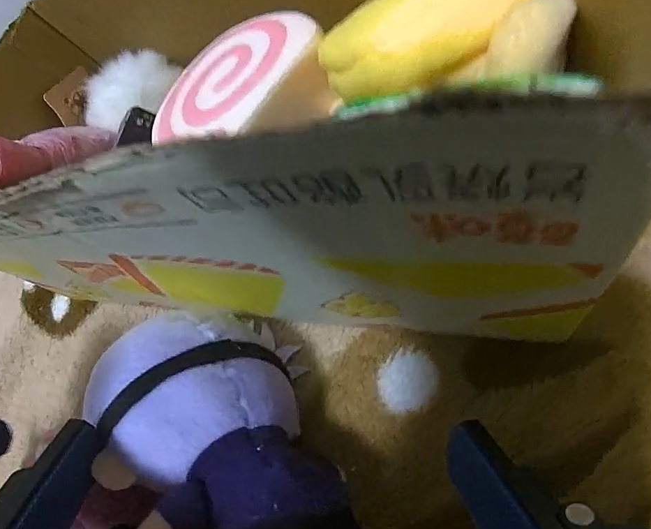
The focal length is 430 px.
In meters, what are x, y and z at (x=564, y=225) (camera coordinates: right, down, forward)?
(0.034, -0.006, 0.054)

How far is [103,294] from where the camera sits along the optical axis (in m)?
0.174

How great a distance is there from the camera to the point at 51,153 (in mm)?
143

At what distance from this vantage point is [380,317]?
0.125 meters

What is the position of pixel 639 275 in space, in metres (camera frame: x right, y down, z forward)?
(0.107, 0.001, 0.117)

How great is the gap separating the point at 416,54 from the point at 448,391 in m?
0.098

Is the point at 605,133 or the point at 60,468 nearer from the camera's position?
the point at 605,133

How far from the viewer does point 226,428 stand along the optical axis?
9.9 cm

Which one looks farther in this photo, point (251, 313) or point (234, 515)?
point (251, 313)

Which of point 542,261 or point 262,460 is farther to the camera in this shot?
point 262,460

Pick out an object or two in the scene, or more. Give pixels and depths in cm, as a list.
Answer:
- cardboard box [345,229]: 6.7 cm

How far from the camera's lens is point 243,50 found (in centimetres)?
14.5

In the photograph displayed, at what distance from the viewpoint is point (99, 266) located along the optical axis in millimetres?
118

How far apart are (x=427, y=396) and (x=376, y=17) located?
0.114m

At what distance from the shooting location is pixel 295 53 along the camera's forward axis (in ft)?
0.448

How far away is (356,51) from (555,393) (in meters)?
0.114

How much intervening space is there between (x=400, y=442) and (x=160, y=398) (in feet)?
0.249

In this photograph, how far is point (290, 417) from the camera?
0.388 ft
